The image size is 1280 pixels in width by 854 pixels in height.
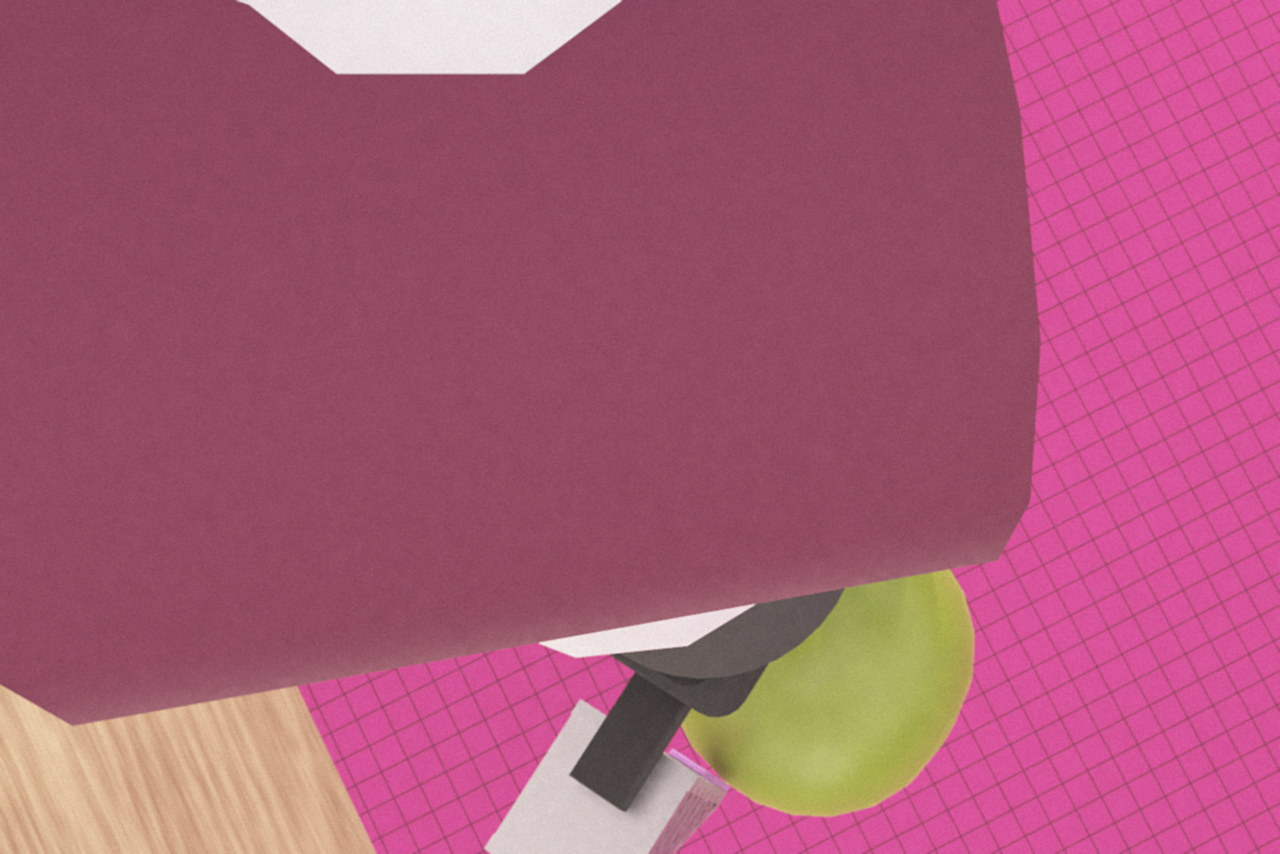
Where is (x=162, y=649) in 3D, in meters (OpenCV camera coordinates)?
(-0.047, 0.022, 0.177)

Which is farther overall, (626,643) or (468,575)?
(626,643)

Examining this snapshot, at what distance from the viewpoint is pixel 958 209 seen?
0.16 metres

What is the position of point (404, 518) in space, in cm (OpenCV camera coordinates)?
(-2.2, 0.9, 17.0)

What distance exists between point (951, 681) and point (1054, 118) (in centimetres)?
35.7

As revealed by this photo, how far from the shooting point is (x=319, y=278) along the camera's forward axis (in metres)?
0.16

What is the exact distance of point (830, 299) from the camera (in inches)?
6.41

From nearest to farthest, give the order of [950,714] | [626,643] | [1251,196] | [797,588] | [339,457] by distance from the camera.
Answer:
[339,457]
[797,588]
[626,643]
[950,714]
[1251,196]

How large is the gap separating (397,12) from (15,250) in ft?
0.13

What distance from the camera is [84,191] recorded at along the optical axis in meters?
0.16

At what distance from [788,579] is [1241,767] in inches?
21.30

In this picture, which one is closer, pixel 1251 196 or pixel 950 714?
pixel 950 714

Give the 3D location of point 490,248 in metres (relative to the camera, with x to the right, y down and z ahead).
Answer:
(-0.013, -0.016, 0.159)

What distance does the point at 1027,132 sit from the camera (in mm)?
707

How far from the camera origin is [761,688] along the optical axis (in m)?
0.40

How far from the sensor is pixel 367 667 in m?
0.20

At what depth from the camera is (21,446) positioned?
0.16 metres

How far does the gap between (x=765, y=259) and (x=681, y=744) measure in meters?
0.53

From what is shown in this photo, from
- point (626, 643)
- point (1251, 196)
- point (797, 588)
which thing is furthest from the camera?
point (1251, 196)

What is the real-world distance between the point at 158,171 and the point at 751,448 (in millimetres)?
60

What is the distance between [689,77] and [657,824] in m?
0.22

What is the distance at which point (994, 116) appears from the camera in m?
0.16

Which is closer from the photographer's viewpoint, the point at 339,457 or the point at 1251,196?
the point at 339,457
